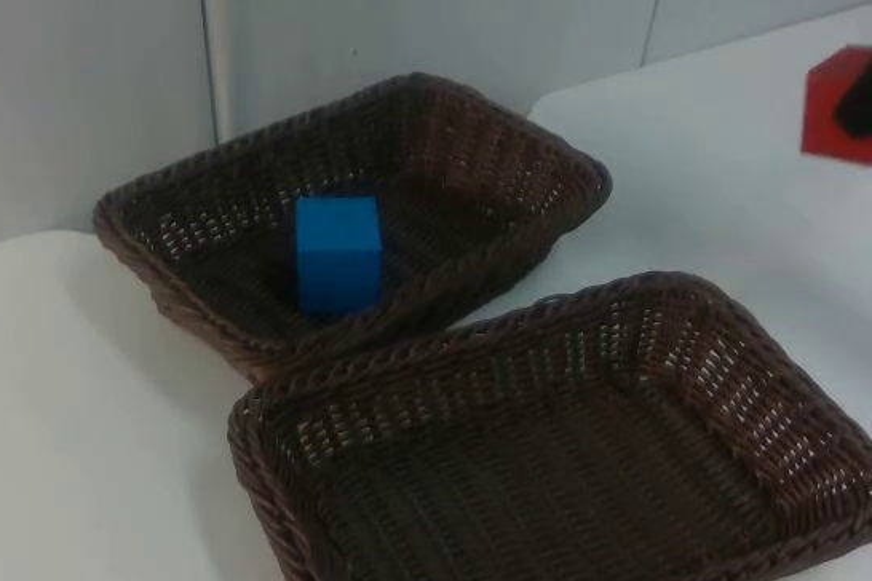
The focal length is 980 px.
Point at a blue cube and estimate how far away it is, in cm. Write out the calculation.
Position in the image: (337, 229)
Endpoints: (297, 256), (380, 256)
Size in the image = 380 - 297 = 83 px
Actual size ≈ 4.8 cm
Depth = focal length · actual size / size in the image = 980 · 4.8 / 83 = 56.7 cm
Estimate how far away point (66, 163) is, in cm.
65.6
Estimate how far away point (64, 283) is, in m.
0.643
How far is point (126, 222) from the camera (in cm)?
58.4
